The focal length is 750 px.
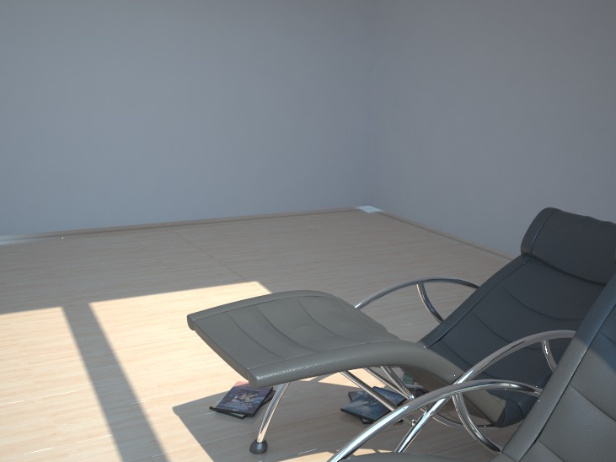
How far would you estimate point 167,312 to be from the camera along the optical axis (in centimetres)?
483

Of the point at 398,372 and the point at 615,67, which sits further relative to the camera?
the point at 615,67

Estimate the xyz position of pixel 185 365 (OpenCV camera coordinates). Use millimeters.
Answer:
(-655, 720, 4032)

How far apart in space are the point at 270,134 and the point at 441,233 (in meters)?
1.94

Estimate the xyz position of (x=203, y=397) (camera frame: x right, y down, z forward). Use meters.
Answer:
(-0.51, 0.81, 3.67)

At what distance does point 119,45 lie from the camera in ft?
21.5

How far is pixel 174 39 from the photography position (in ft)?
22.2

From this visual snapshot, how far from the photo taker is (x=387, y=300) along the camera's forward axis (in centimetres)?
519

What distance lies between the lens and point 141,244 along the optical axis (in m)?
6.44

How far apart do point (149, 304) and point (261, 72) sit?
3115 mm

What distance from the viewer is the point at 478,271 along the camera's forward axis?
5.97 meters

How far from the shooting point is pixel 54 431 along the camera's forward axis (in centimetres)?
331

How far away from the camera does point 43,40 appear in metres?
6.24

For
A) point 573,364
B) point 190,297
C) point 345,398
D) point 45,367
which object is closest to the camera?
point 573,364

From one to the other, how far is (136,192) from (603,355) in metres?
5.25

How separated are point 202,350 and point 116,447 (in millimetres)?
1091

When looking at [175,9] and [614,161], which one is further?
[175,9]

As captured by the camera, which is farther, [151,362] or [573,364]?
[151,362]

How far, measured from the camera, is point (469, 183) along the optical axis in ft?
22.1

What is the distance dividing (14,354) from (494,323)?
2.56 m

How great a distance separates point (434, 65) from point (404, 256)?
1948mm

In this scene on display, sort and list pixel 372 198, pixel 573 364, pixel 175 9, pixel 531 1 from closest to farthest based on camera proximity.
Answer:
1. pixel 573 364
2. pixel 531 1
3. pixel 175 9
4. pixel 372 198

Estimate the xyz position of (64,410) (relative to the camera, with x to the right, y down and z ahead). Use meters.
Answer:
(-1.13, 0.83, 3.50)
